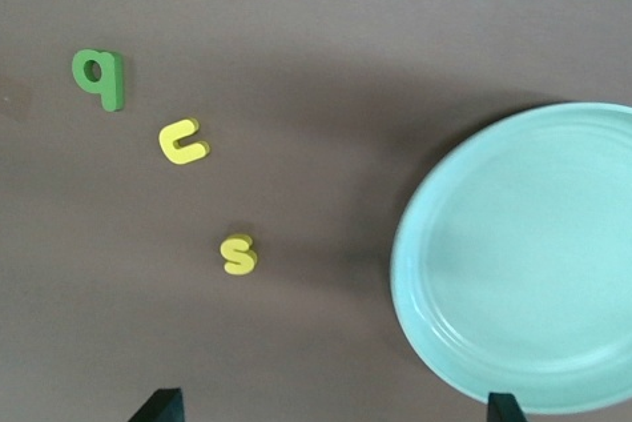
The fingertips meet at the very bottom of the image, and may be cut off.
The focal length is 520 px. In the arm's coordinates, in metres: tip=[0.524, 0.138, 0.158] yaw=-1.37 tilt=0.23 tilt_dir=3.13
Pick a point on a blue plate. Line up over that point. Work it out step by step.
Blue plate: pixel (571, 249)
Going straight down, the gripper lands at: (367, 225)
Error right in the picture ≈ 0.125 m
Error up in the picture ≈ -0.013 m
Picture right, in the arm's axes = (cos(yaw), sin(yaw)) = (cos(-1.37), sin(-1.37)) = (0.199, -0.980)
Picture up, in the arm's axes = (-sin(yaw), cos(yaw)) = (0.980, 0.199)
Move = error right * picture right + error up * picture up = 0.125 * (0.199, -0.980) + (-0.013) * (0.980, 0.199) = (0.012, -0.125) m
Target = tip + move = (0.524, 0.138) + (0.012, -0.125) = (0.536, 0.013) m
Distance to move = sqrt(0.012^2 + (-0.125)^2) = 0.126 m
Lined up already (within 0.02 m)? 0.126 >= 0.02, so no
